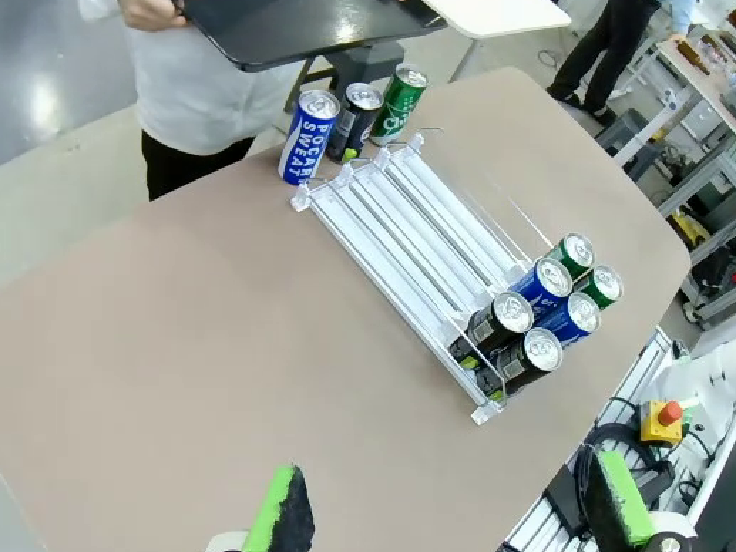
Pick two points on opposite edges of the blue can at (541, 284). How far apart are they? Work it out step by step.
Real size ≈ 5.2 cm
Opposite edges: (529, 271), (560, 303)
Apparent size = √((560 − 529)² + (303 − 271)²) = 45 px
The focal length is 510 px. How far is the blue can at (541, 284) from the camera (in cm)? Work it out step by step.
Distance from the camera = focal length × real size ÷ apparent size = 510 × 5.2 ÷ 45 = 58.9 cm
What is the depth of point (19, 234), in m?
1.296
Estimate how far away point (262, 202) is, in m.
0.641
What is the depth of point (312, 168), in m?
0.649
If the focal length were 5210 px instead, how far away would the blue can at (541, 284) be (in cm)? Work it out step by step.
Distance from the camera = focal length × real size ÷ apparent size = 5210 × 5.2 ÷ 45 = 602.0 cm
